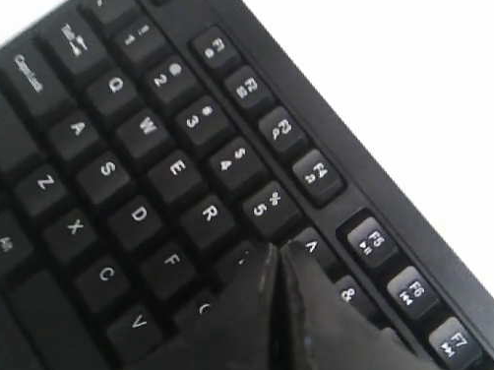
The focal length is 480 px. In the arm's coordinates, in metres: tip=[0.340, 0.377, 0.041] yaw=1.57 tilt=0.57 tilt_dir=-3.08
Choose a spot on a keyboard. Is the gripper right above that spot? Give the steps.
Keyboard: at (142, 138)
Going straight down, the gripper lands at: (279, 295)
Error right in the image ≈ -0.048 m
Error up in the image ≈ 0.052 m
Image right, in the arm's axes = (cos(yaw), sin(yaw)) = (cos(1.57), sin(1.57)) = (0.001, 1.000)
Image up, in the arm's axes = (-sin(yaw), cos(yaw)) = (-1.000, 0.001)
Move = error right × image right + error up × image up = -0.048 × (0.001, 1.000) + 0.052 × (-1.000, 0.001) = (-0.052, -0.048) m
New position = tip + move = (0.340, 0.377) + (-0.052, -0.048) = (0.288, 0.329) m
Length of the move = √((-0.052)² + (-0.048)²) = 0.071 m
Lined up (within 0.02 m)? 0.071 ≥ 0.02, so no
